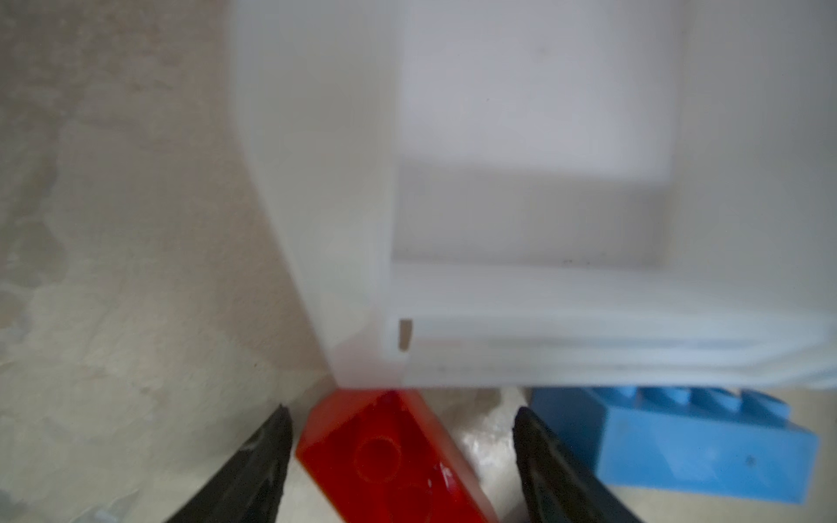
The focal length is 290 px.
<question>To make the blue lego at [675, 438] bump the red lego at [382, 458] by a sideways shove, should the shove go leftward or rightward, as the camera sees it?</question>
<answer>leftward</answer>
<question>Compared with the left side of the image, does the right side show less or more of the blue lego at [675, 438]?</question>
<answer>more</answer>
